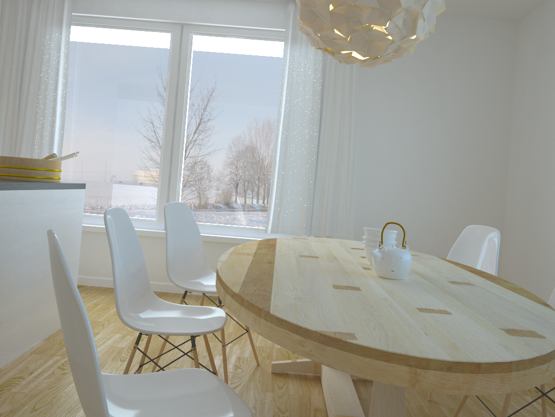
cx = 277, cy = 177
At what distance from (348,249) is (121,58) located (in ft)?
9.93

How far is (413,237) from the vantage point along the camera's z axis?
14.2 feet

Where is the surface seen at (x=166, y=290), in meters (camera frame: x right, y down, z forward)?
(-1.00, 1.01, 4.34)

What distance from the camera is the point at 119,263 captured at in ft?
6.33

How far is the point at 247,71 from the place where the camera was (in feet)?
14.6

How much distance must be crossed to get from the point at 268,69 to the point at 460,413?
3.18 meters

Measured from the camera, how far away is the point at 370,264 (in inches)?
83.3

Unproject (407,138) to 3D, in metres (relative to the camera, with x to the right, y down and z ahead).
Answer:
(1.18, -0.36, 4.35)

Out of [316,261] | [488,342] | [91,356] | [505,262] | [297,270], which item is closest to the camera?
[91,356]

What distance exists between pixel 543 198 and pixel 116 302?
10.8ft

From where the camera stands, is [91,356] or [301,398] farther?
[301,398]

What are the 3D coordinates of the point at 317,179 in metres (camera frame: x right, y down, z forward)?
(0.35, 0.02, 4.26)

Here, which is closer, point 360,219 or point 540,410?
point 540,410

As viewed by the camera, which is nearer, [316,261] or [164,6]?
[316,261]

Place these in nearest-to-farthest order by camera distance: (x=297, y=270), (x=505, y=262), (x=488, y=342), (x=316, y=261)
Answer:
(x=488, y=342), (x=297, y=270), (x=316, y=261), (x=505, y=262)

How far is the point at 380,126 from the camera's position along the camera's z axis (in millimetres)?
4354

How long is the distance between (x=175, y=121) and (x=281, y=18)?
53.4 inches

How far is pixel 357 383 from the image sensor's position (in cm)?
262

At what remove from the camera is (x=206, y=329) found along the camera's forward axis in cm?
183

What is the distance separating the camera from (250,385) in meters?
2.49

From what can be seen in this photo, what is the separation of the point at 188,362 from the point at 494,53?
3.67 meters

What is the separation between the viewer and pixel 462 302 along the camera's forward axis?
4.87 feet

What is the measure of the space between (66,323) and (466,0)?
4022 millimetres
